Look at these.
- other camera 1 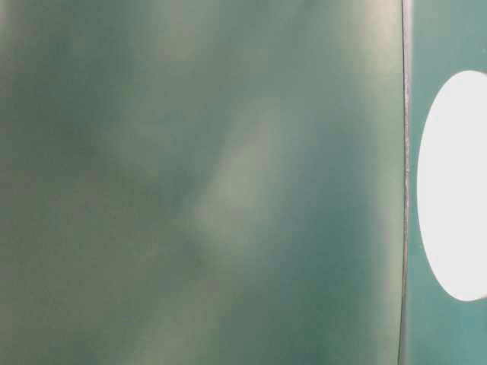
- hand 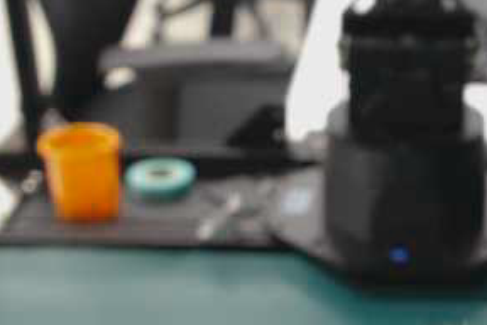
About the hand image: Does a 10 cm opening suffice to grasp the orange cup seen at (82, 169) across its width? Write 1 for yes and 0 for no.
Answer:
1
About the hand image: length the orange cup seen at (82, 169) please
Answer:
roughly 8.2 cm
